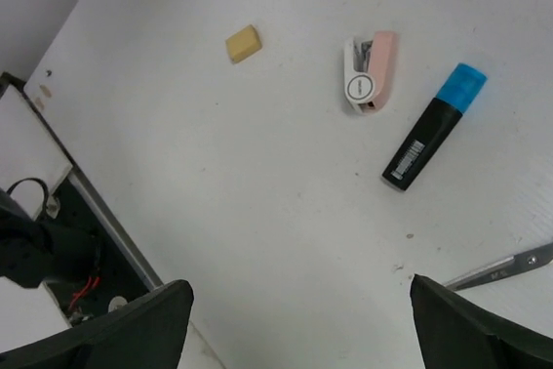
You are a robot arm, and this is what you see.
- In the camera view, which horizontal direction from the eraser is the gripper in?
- Right.
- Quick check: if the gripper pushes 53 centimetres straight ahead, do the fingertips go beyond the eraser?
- Yes.
